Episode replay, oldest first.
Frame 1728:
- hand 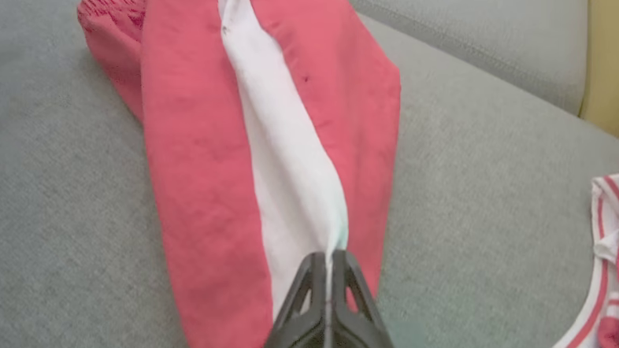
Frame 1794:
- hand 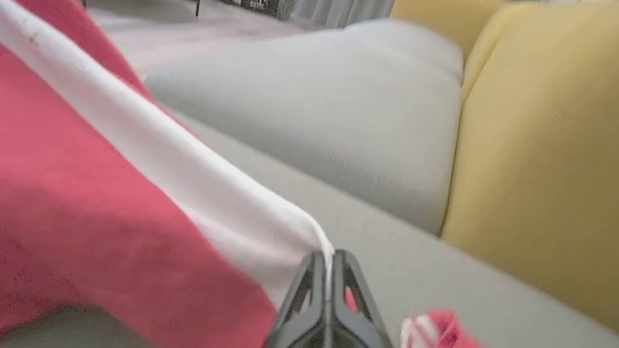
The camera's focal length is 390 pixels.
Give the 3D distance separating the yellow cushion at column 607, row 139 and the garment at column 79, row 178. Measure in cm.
49.7
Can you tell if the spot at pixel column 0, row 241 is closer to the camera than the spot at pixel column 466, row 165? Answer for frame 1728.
yep
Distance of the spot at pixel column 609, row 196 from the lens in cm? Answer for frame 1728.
23.4
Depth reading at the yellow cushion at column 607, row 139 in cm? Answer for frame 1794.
41.8
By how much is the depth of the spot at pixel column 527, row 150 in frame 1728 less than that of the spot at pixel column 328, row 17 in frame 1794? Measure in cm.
344.8
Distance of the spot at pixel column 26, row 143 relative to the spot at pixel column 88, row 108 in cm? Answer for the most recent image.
2.3
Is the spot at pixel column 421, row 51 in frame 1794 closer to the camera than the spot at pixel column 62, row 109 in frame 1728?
nope
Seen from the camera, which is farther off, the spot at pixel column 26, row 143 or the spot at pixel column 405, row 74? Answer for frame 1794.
spot at pixel column 405, row 74
